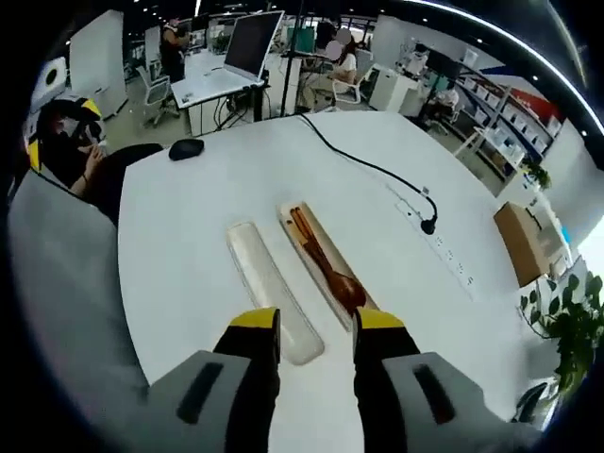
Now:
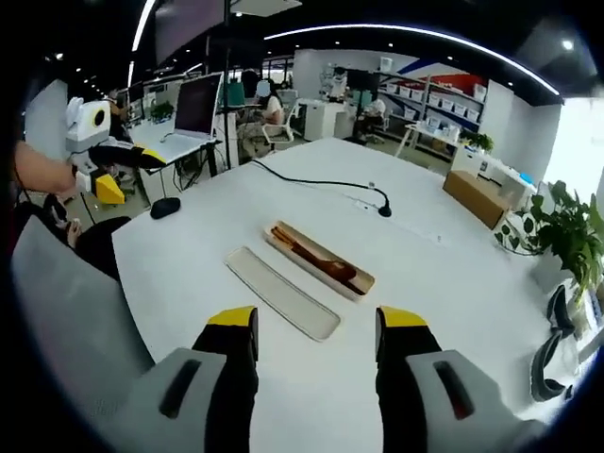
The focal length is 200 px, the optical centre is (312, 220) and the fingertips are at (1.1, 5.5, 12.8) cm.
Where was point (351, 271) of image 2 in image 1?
[361, 297]
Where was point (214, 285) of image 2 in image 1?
[206, 260]
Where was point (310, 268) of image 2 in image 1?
[316, 275]
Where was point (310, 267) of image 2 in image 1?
[317, 275]
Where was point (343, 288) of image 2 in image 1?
[342, 313]
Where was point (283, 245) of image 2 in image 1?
[296, 236]
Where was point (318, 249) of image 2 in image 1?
[335, 255]
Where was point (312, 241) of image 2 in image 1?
[331, 242]
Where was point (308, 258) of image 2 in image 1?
[319, 262]
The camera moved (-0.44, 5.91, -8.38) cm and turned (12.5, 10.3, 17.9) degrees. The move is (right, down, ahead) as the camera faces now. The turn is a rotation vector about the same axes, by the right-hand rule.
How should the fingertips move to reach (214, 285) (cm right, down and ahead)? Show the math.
Same point in image 1: (206, 260)
Lens distortion: large, but it has little effect on this depth
Corrected for the turn = (206, 260) rotated by (-12.5, -10.3, -17.9) degrees = (171, 362)
Disparity in y = 362 − 285 = 77 px
Pixels from centre = 362 − 220 = 142 px
Depth = (focal length × move down − pixels from centre × move ahead) ÷ disparity = (200 × 5.91 − 142 × (-8.38)) ÷ 77 = (1182 − (-1189.96)) ÷ 77 = 2371.96 ÷ 77 = 30.8 cm
Right of the camera ≈ -17.3 cm
Down from the camera ≈ 11.5 cm
From the fingertips = (right, down, depth) − fingertips = (-17.3, 11.5, 30.8) − (1.1, 5.5, 12.8) = (-18.4, 6.0, 18.0) cm
Would closing now pinch that exact spot? no
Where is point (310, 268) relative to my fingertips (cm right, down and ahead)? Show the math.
Same point in image 1: (316, 275)
Lens distortion: small
Corrected for the turn = (316, 275) rotated by (-12.5, -10.3, -17.9) degrees = (305, 327)
Disparity in y = 327 − 268 = 59 px
Pixels from centre = 327 − 220 = 107 px
Depth = (focal length × move down − pixels from centre × move ahead) ÷ disparity = (200 × 5.91 − 107 × (-8.38)) ÷ 59 = (1182 − (-896.66)) ÷ 59 = 2078.66 ÷ 59 = 35.2 cm
Right of the camera ≈ -0.5 cm
Down from the camera ≈ 8.7 cm
From the fingertips = (right, down, depth) − fingertips = (-0.5, 8.7, 35.2) − (1.1, 5.5, 12.8) = (-1.6, 3.2, 22.4) cm
Would closing now pinch that exact spot? no
